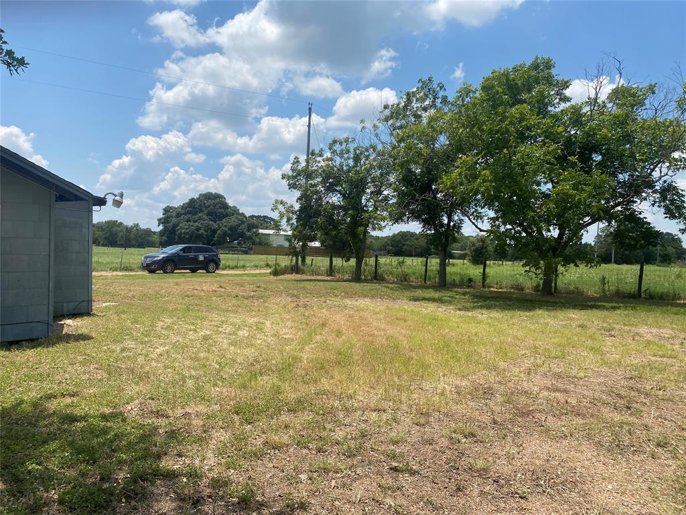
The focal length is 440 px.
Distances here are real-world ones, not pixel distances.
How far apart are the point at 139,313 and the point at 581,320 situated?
408 inches

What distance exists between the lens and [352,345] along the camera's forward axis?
7246 millimetres

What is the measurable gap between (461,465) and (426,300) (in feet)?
39.5

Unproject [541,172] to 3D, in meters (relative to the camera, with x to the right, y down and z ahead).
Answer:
(6.25, -2.69, 13.84)

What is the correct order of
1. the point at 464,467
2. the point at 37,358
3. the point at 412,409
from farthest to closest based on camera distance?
1. the point at 37,358
2. the point at 412,409
3. the point at 464,467

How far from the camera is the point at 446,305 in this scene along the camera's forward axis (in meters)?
13.8

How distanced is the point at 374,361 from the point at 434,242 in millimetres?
16212

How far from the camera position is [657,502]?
9.44ft

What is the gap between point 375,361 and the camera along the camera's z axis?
6.16 metres

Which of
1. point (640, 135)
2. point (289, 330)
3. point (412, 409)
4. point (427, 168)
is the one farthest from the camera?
point (427, 168)

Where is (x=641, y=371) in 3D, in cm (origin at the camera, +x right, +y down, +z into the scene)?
(404, 155, 596)

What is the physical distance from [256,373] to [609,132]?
1511cm

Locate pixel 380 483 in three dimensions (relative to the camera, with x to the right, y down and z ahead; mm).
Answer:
(264, 1576, 3066)

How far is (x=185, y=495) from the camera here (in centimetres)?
286

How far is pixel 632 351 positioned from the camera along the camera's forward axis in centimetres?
724

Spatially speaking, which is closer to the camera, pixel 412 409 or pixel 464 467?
pixel 464 467

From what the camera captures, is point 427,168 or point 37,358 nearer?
point 37,358

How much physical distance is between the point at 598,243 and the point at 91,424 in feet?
60.4

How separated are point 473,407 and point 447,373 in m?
1.14

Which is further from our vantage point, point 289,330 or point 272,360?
point 289,330

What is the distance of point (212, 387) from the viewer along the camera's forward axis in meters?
4.93

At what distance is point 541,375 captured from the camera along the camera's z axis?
5.75 m

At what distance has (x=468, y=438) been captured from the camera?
3.81m
